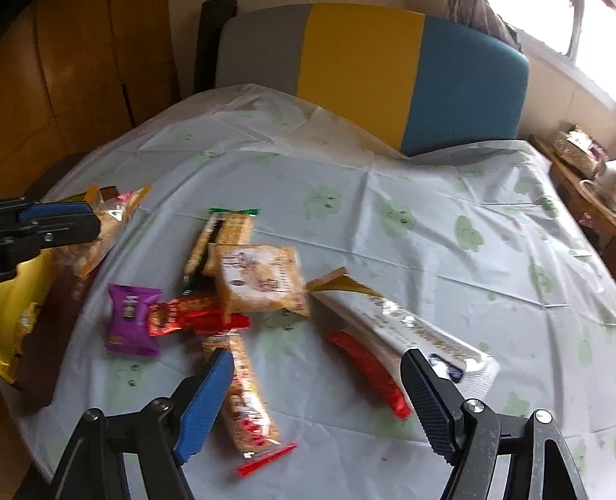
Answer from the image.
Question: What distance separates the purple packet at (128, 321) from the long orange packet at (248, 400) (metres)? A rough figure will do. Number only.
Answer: 0.12

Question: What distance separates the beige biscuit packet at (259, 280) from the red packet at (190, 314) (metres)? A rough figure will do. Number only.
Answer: 0.06

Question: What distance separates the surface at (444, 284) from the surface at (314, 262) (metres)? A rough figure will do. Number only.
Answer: 0.13

